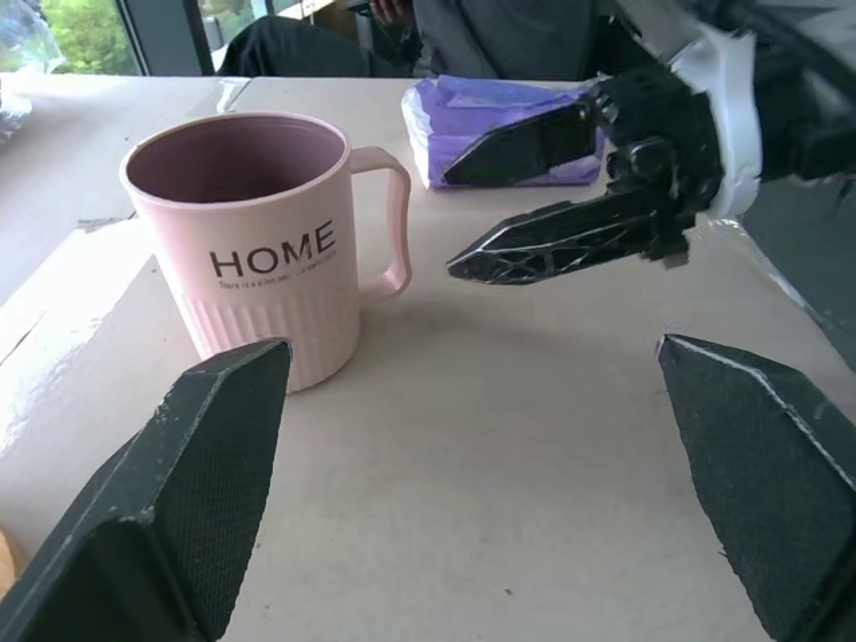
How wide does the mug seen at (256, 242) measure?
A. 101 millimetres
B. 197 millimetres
A
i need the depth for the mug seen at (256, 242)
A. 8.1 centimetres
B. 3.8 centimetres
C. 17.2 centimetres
C
